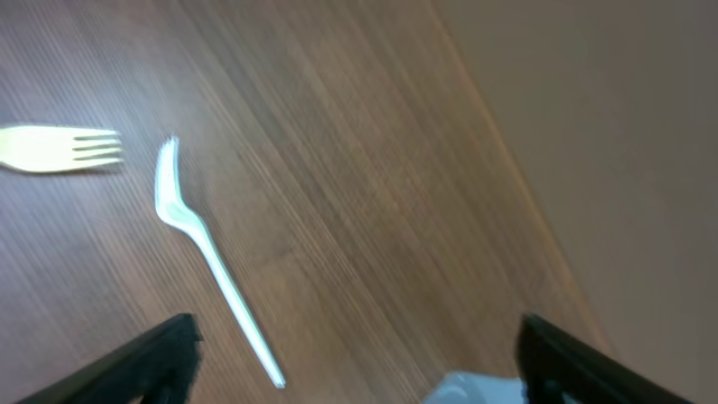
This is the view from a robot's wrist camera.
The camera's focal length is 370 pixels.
Which direction along each gripper axis, and how far, to get the fingertips on the cream fork?
167 mm to the left, then 11 mm up, then 124 mm forward
Is the white plastic utensil sitting left or right of the fingertips?
Left
